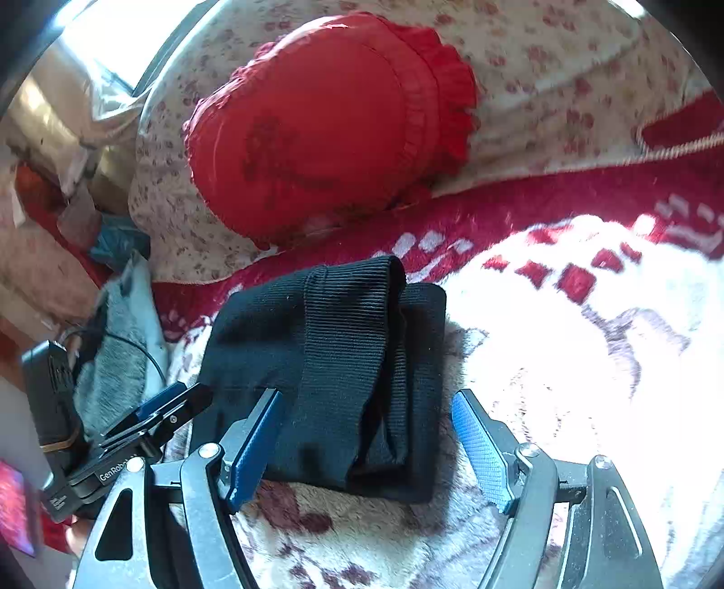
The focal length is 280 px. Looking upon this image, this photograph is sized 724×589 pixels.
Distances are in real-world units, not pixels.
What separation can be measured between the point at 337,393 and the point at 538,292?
135 mm

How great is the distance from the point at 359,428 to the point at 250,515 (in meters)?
0.16

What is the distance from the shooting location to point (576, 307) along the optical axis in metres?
0.13

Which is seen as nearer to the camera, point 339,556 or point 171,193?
point 339,556

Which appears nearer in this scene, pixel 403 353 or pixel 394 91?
pixel 403 353

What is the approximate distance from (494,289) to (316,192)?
24.9 cm

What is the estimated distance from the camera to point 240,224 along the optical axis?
387 millimetres

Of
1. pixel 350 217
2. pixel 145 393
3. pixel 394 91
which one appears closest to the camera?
pixel 394 91

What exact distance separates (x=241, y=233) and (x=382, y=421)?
1.308 ft

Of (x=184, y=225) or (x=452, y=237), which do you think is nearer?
(x=452, y=237)

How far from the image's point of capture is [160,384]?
1.313 ft

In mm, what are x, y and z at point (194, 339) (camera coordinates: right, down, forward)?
(-293, 30, 418)

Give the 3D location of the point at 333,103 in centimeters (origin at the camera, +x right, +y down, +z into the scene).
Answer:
(-3.3, -23.5, 23.2)

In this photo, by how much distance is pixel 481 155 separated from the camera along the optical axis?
29.6 centimetres

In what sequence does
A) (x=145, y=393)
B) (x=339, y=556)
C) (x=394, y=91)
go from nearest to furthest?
(x=339, y=556) → (x=394, y=91) → (x=145, y=393)

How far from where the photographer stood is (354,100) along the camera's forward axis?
0.23 m

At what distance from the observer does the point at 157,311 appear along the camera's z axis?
0.50 meters

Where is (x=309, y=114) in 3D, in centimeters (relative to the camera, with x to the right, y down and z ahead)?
(-6.0, -22.9, 24.4)

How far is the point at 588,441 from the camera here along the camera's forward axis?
0.10 meters

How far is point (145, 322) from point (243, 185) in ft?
1.24

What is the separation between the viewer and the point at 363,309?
0.14 m

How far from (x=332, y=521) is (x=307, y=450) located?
7.4 centimetres

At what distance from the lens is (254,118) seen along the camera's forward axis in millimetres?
254
